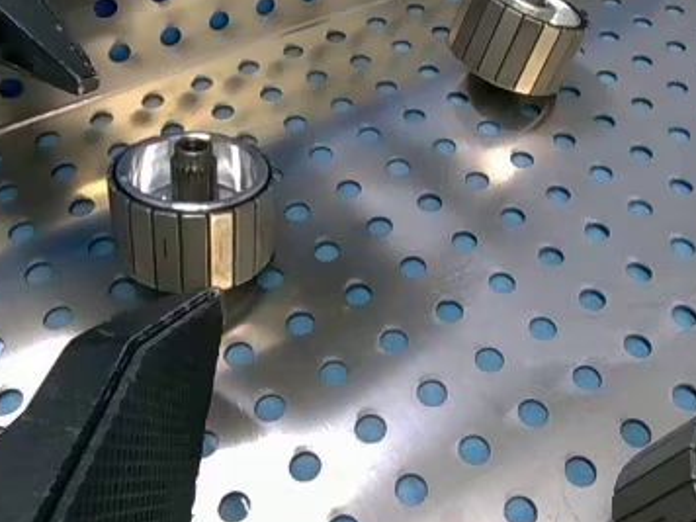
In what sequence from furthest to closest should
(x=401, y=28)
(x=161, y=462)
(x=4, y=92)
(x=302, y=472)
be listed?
1. (x=401, y=28)
2. (x=4, y=92)
3. (x=302, y=472)
4. (x=161, y=462)

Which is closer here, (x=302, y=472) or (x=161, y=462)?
(x=161, y=462)

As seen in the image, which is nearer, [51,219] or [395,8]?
[51,219]

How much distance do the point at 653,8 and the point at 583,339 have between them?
13.7 centimetres

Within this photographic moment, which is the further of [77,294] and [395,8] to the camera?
[395,8]

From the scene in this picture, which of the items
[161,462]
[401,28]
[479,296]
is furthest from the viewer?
[401,28]

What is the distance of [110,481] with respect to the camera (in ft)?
0.22

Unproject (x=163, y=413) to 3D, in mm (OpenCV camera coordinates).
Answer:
(-18, 15, 80)

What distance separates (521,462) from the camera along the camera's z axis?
0.15m

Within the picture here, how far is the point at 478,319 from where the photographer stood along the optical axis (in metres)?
0.17

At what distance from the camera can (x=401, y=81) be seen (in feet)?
0.74

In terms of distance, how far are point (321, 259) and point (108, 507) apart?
0.12 meters

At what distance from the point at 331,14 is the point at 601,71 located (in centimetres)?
8.6

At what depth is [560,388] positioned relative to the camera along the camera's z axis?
0.529 feet

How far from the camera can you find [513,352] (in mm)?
167

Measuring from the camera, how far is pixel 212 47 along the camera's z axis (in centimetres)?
22.8

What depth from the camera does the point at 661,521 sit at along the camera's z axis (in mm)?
123

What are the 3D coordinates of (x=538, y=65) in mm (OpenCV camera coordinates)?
(52, -53, 204)

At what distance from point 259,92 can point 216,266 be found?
0.251ft

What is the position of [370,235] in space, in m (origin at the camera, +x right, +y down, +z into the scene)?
(0.006, -0.006, 0.188)

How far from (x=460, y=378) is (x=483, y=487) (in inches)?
0.95

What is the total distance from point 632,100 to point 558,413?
0.11 meters

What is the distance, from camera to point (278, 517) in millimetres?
146
